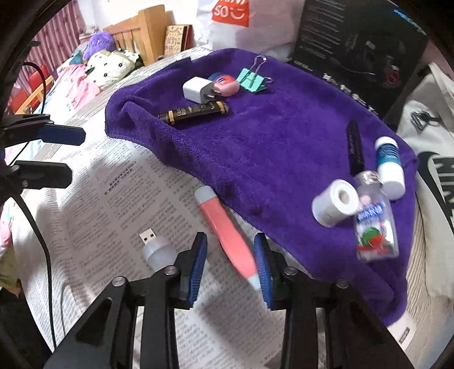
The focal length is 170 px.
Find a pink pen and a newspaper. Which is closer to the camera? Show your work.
Pink pen: pixel (234, 245), depth: about 11.7 cm
Newspaper: pixel (122, 192), depth: about 14.5 cm
Depths: 11.7 < 14.5
Closer: pink pen
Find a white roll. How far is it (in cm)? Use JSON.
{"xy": [338, 203], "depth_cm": 10.8}
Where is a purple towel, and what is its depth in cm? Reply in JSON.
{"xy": [270, 155], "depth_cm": 16.0}
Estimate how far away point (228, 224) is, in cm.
12.3
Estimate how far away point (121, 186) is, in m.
0.148
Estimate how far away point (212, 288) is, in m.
0.114
